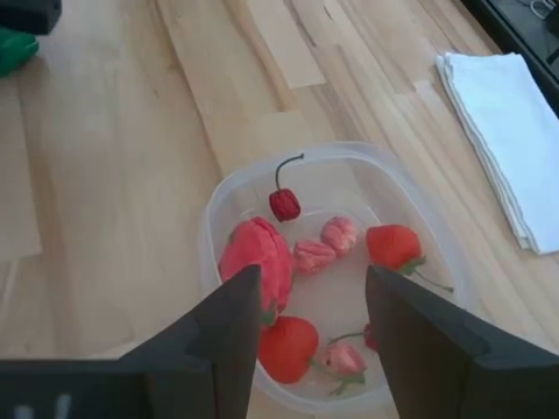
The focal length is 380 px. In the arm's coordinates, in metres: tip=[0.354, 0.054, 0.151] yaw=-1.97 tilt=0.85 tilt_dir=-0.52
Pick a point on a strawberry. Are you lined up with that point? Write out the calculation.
Strawberry: at (288, 347)
Where the gripper would land if lowered vertically: (271, 344)
Offset right in the image: about 0.009 m
Offset up in the image: about -0.001 m
Image right, in the arm's axes = (cos(yaw), sin(yaw)) = (cos(-1.97), sin(-1.97)) = (-0.389, -0.921)
Image up, in the arm's axes = (-sin(yaw), cos(yaw)) = (0.921, -0.389)
Move = offset right * image right + offset up * image up = 0.009 * (-0.389, -0.921) + (-0.001) * (0.921, -0.389) = (-0.004, -0.008) m
New position = tip + move = (0.354, 0.054) + (-0.004, -0.008) = (0.350, 0.046) m
Distance to move = sqrt((-0.004)^2 + (-0.008)^2) = 0.009 m
Lined up (within 0.02 m)? 0.009 < 0.02, so yes
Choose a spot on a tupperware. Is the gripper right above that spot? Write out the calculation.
Tupperware: at (349, 180)
Where the gripper would land if lowered vertically: (271, 344)
Offset right in the image: about 0.070 m
Offset up in the image: about 0.143 m
Image right, in the arm's axes = (cos(yaw), sin(yaw)) = (cos(-1.97), sin(-1.97)) = (-0.389, -0.921)
Image up, in the arm's axes = (-sin(yaw), cos(yaw)) = (0.921, -0.389)
Move = offset right * image right + offset up * image up = 0.070 * (-0.389, -0.921) + 0.143 * (0.921, -0.389) = (0.104, -0.120) m
New position = tip + move = (0.354, 0.054) + (0.104, -0.120) = (0.458, -0.066) m
Distance to move = sqrt(0.104^2 + (-0.120)^2) = 0.159 m
Lined up (within 0.02 m)? 0.159 >= 0.02, so no
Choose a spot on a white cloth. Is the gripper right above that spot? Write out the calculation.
White cloth: at (557, 208)
Where the gripper would land if lowered vertically: (271, 344)
Offset right in the image: about 0.269 m
Offset up in the image: about 0.132 m
Image right, in the arm's axes = (cos(yaw), sin(yaw)) = (cos(-1.97), sin(-1.97)) = (-0.389, -0.921)
Image up, in the arm's axes = (-sin(yaw), cos(yaw)) = (0.921, -0.389)
Move = offset right * image right + offset up * image up = 0.269 * (-0.389, -0.921) + 0.132 * (0.921, -0.389) = (0.017, -0.299) m
New position = tip + move = (0.354, 0.054) + (0.017, -0.299) = (0.371, -0.245) m
Distance to move = sqrt(0.017^2 + (-0.299)^2) = 0.299 m
Lined up (within 0.02 m)? 0.299 >= 0.02, so no
